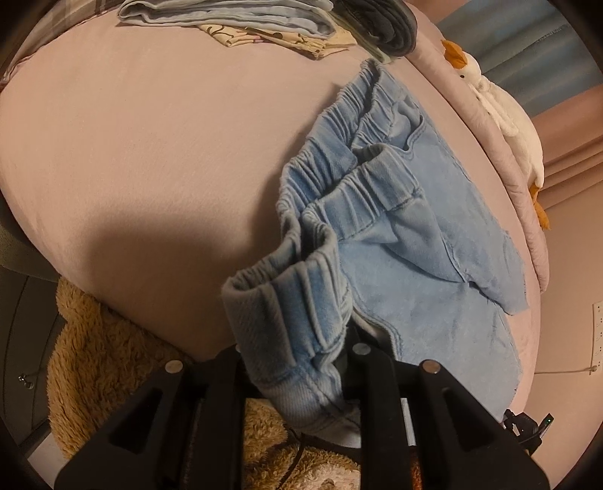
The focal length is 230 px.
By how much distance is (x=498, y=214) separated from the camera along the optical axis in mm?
353

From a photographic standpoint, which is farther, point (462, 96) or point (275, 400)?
point (462, 96)

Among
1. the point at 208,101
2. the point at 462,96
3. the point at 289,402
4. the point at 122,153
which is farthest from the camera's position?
the point at 462,96

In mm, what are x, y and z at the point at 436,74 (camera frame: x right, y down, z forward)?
(325, -412, 370)

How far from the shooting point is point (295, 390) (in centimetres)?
6.5

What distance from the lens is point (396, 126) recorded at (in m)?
0.158

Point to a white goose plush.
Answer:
(505,112)

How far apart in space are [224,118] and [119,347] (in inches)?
5.23

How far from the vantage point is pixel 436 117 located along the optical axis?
11.95 inches

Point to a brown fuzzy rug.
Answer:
(105,339)

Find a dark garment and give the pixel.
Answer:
[388, 22]

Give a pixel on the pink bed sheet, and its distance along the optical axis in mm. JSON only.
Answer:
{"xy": [150, 132], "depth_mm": 95}

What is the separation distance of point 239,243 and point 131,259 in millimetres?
51

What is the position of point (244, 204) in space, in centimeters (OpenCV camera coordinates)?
(-2.8, -2.1, 11.1)

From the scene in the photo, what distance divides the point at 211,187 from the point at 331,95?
0.468ft

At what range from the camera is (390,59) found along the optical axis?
284 millimetres

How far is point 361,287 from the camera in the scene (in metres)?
0.125

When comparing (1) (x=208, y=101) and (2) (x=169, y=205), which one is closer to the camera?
(2) (x=169, y=205)

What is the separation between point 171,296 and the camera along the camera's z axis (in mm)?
85

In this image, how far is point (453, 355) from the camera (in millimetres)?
161

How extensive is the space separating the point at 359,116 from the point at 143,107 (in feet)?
0.460
